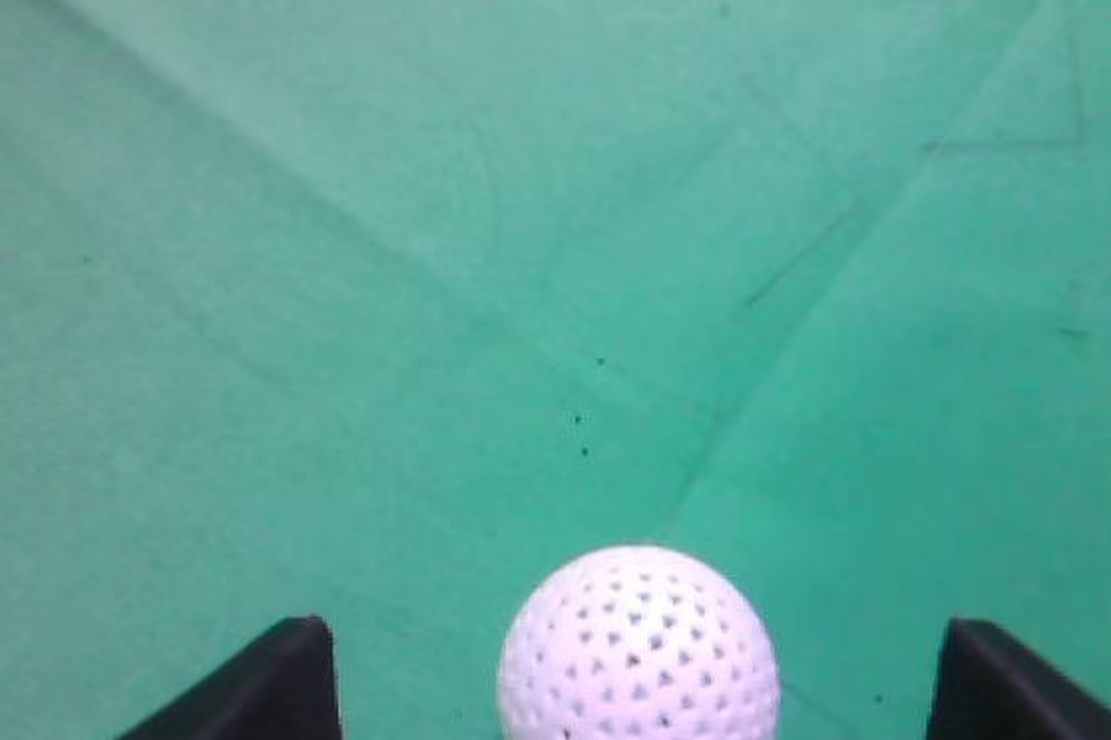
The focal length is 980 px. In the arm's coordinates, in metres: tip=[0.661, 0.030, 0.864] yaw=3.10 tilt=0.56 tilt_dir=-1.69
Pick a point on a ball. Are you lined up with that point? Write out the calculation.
Ball: pixel (642, 693)
Spot straight below the gripper: (642, 693)
Error right in the image ≈ 0.000 m
Error up in the image ≈ 0.000 m
Image right, in the arm's axes = (cos(yaw), sin(yaw)) = (cos(3.10), sin(3.10)) = (-0.999, 0.042)
Image up, in the arm's axes = (-sin(yaw), cos(yaw)) = (-0.042, -0.999)
Move = error right · image right + error up · image up = 0.000 · (-0.999, 0.042) + 0.000 · (-0.042, -0.999) = (0.000, 0.000) m
New position = tip + move = (0.661, 0.030) + (0.000, 0.000) = (0.661, 0.030) m
Length of the move = √(0.000² + 0.000²) = 0.000 m
Lined up (within 0.02 m)? 0.000 < 0.02, so yes
